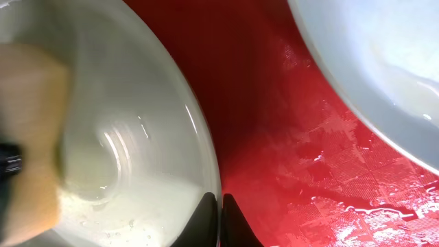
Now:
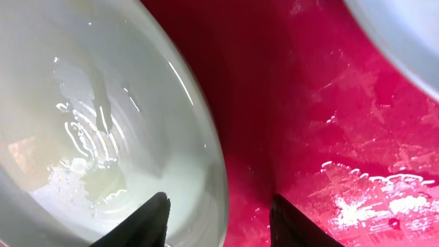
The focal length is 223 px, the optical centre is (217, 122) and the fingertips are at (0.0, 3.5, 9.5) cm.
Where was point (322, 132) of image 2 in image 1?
[310, 168]
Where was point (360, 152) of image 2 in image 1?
[345, 187]
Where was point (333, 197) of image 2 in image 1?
[323, 227]
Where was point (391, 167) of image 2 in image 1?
[372, 201]
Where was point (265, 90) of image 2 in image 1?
[261, 130]
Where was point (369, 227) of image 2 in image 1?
out of view
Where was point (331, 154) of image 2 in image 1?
[319, 188]
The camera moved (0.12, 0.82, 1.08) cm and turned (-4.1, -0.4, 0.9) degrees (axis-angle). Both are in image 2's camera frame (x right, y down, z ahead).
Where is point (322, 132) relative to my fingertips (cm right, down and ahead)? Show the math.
Same point in image 1: (310, 168)
Lens distortion: small
Without the rotation = (310, 168) rotated by (4.1, 0.4, -0.9) degrees = (311, 150)
Shift in y = 150 - 132 = 18 px
Pixels from centre = 150 - 122 = 28 px
Depth = (focal length * move down - pixels from centre * move ahead) / shift = (223 * 0.82 - 28 * 1.08) / 18 = (182.86 - 30.24) / 18 = 152.62 / 18 = 8.5 cm
Right of the camera = (x - centre x) * depth / focal length = (322 - 217) * 8.5 / 223 = 4.0 cm
Down from the camera = (y - centre y) * depth / focal length = (132 - 122) * 8.5 / 223 = 0.4 cm
From the fingertips = (right, down, depth) - fingertips = (4.0, 0.4, 8.5) - (0.0, 3.5, 9.5) = (4.0, -3.1, -1.0) cm
Between the fingers? no
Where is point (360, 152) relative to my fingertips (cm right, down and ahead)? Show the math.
Same point in image 1: (345, 187)
Lens distortion: small
Without the rotation = (345, 187) rotated by (4.1, 0.4, -0.9) degrees = (346, 168)
Shift in y = 168 - 152 = 16 px
Pixels from centre = 168 - 122 = 46 px
Depth = (focal length * move down - pixels from centre * move ahead) / shift = (223 * 0.82 - 46 * 1.08) / 16 = (182.86 - 49.68) / 16 = 133.18 / 16 = 8.3 cm
Right of the camera = (x - centre x) * depth / focal length = (360 - 217) * 8.3 / 223 = 5.3 cm
Down from the camera = (y - centre y) * depth / focal length = (152 - 122) * 8.3 / 223 = 1.1 cm
From the fingertips = (right, down, depth) - fingertips = (5.3, 1.1, 8.3) - (0.0, 3.5, 9.5) = (5.3, -2.4, -1.2) cm
Between the fingers? no
